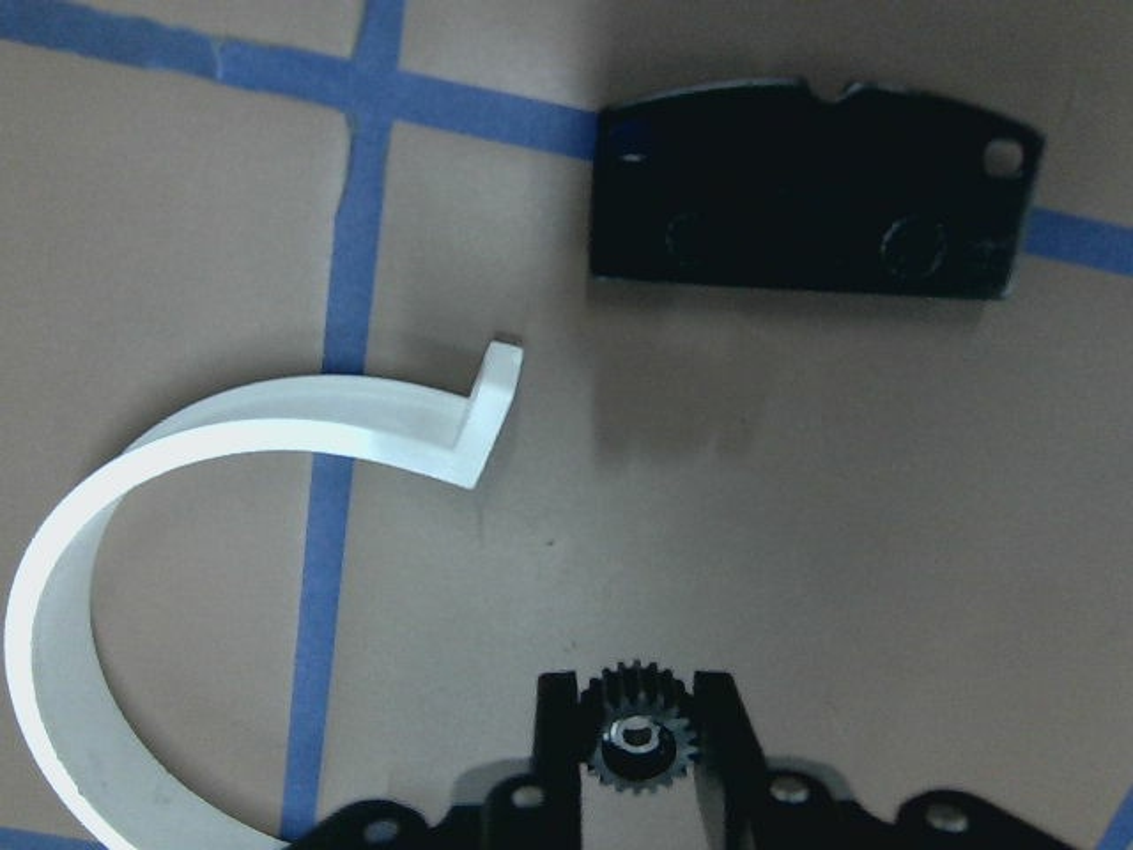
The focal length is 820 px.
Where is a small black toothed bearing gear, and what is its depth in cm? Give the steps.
Position in the image: (643, 735)
Edge pixels: (590, 733), (690, 721)
Span in pixels = sqrt((690 - 590)^2 + (733 - 721)^2) = 101 px
Actual span: about 1.7 cm
Distance = focal length * actual span / span in pixels = 820 * 1.7 / 101 = 13.8 cm
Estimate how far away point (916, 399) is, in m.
0.19
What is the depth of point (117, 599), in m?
0.22
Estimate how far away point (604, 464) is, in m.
0.20
